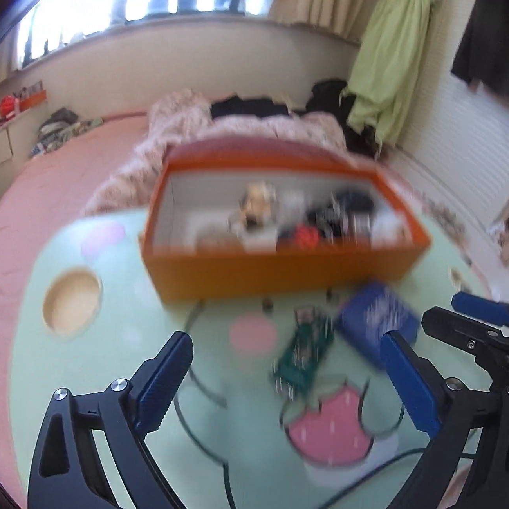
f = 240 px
Q: Q: distance between the mint-green desktop at (x=129, y=313) and the dark blue box at (x=376, y=320)?
A: around 20.2 cm
Q: Find the depth of the green circuit board at (x=306, y=352).
A: around 15.9 cm
Q: Not the length, the width: how wide is the green circuit board at (x=306, y=352)?
A: around 2.7 cm
Q: Looking at this photo, what's the depth of the mint-green desktop at (x=129, y=313)?
A: around 16.6 cm
Q: How far off is the dark blue box at (x=376, y=320) from whoever took this picture?
A: around 18.2 cm
